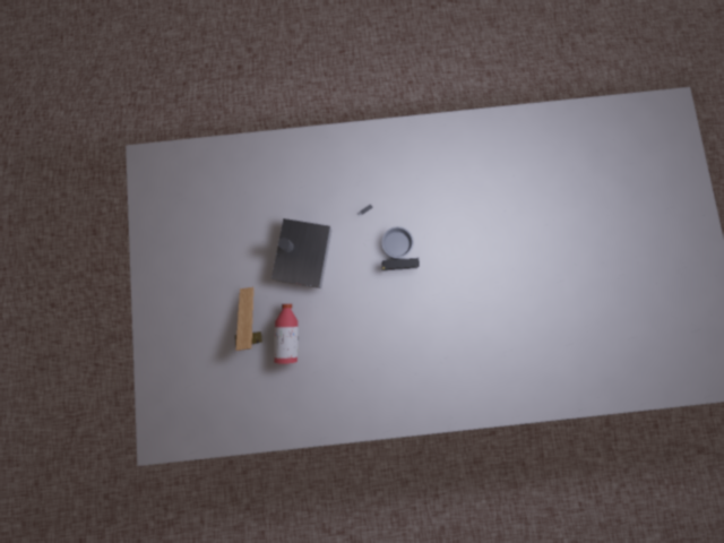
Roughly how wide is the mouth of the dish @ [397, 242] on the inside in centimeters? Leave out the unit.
8.6
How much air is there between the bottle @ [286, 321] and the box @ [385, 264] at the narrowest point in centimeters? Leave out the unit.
28.2
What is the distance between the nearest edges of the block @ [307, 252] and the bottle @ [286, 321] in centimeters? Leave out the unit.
5.9
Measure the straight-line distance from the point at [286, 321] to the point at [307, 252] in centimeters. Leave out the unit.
20.5
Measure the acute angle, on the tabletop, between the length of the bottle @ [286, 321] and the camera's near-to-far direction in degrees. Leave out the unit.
2
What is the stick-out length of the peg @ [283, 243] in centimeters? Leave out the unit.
5.8
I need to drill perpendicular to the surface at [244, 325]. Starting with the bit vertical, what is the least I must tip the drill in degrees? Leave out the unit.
24
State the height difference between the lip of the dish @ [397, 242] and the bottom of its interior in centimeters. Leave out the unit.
2.7
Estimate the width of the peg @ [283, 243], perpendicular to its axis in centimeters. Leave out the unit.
3.1
